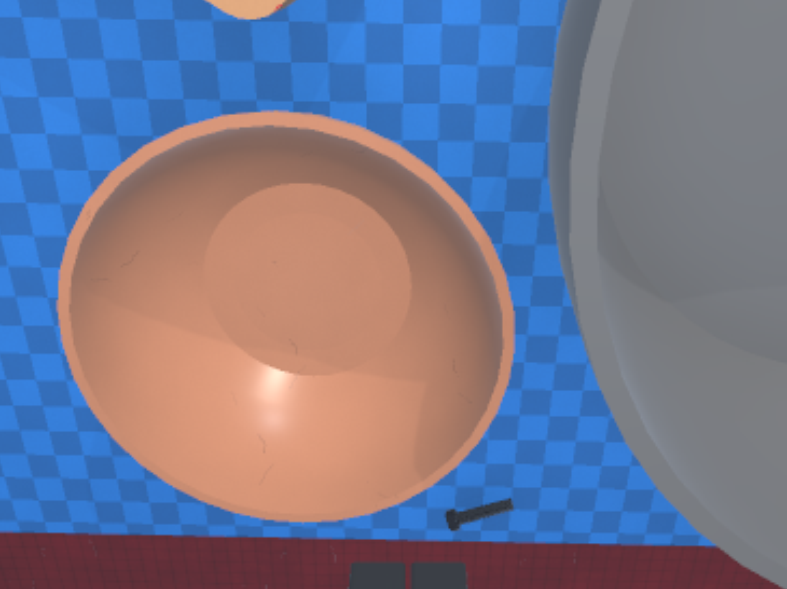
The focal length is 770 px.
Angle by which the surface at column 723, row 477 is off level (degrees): 86 degrees
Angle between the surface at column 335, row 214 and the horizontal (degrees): 4 degrees
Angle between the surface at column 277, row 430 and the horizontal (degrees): 53 degrees
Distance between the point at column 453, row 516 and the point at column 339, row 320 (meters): 0.086 meters
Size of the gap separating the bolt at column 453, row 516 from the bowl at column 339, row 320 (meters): 0.050 meters
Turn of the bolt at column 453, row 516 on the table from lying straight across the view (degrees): 21 degrees
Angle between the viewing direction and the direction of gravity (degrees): 24 degrees
